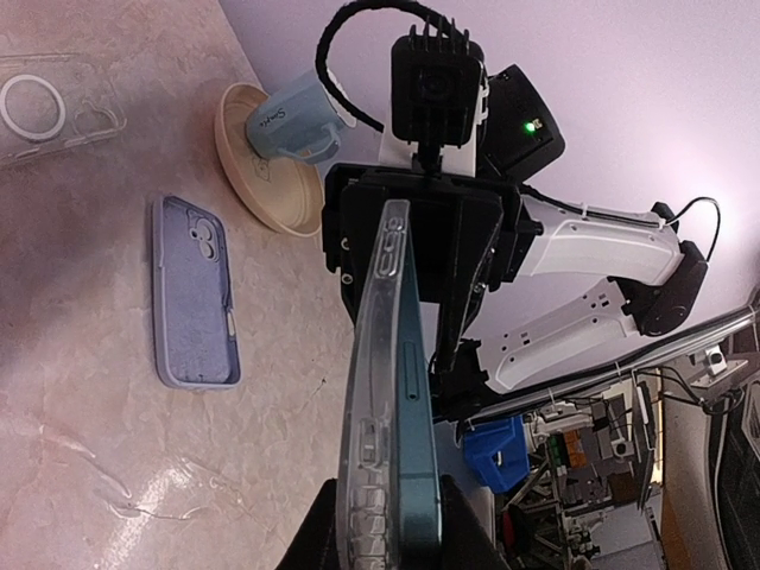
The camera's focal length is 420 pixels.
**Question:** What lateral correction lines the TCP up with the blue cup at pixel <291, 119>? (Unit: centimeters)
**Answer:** Estimate: 9.4 centimeters to the left.

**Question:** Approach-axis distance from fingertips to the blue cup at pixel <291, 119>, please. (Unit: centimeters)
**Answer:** 38.9 centimeters.

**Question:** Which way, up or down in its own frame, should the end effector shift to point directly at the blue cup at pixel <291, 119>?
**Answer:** Move up.

